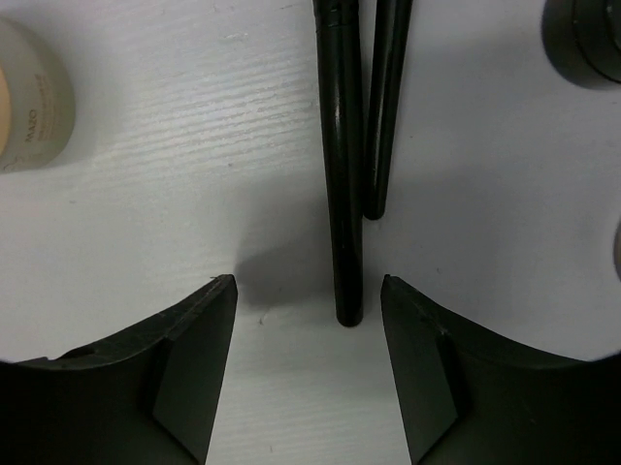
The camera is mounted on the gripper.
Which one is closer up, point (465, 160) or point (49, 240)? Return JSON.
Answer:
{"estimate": "point (465, 160)"}
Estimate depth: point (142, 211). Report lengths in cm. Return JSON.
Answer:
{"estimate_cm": 15.1}
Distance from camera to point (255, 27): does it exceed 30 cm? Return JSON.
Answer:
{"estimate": false}
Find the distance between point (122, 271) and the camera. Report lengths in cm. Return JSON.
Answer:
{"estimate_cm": 15.9}
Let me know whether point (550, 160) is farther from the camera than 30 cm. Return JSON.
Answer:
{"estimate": false}
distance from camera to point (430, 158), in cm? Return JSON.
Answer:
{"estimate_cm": 13.7}
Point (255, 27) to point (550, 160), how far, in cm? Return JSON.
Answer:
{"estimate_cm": 11.3}
